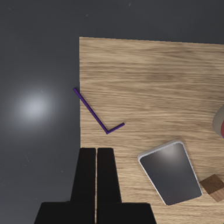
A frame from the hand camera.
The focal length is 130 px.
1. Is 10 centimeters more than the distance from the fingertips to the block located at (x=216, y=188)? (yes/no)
no
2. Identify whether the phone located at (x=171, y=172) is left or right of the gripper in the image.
right
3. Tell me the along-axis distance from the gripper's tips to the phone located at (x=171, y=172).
about 84 millimeters
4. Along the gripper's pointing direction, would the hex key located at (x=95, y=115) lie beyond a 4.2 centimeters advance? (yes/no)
yes
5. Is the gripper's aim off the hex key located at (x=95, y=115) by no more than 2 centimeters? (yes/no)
yes
